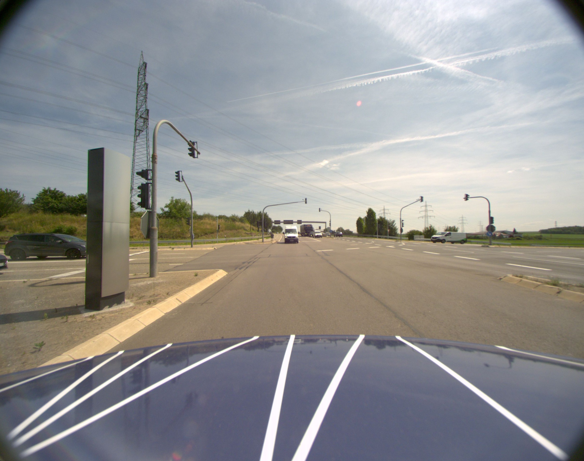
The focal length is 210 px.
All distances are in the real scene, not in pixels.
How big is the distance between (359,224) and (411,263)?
217 ft

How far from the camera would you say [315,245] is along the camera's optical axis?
76.8ft

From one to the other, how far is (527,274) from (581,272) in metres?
3.33

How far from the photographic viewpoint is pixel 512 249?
19861 millimetres

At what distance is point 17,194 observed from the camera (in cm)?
2665

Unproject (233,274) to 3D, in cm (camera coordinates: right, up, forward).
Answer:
(-241, -170, 836)

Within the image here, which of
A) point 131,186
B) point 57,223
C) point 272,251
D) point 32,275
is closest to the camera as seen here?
point 32,275

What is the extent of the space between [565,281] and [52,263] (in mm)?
23528

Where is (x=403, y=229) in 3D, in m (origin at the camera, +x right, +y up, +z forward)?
(18.71, 0.61, 34.63)

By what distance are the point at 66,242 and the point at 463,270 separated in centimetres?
2193

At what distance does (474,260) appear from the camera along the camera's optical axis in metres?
11.7

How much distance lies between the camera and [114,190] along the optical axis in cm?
390

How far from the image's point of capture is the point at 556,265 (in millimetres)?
10089

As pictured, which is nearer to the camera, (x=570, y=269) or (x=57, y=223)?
(x=570, y=269)

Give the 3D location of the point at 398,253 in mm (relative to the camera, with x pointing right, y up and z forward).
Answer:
(7793, -1503, 15175)

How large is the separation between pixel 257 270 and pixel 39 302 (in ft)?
20.3

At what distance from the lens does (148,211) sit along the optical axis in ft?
21.5

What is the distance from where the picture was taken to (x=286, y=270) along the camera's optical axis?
8854mm

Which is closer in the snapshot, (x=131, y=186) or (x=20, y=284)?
(x=20, y=284)

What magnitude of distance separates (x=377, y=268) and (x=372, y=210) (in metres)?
59.3

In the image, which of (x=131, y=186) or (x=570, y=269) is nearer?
(x=570, y=269)

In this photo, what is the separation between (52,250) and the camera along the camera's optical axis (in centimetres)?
1286

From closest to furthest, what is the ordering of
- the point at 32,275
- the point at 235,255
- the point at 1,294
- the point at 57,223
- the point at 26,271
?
1. the point at 1,294
2. the point at 32,275
3. the point at 26,271
4. the point at 235,255
5. the point at 57,223
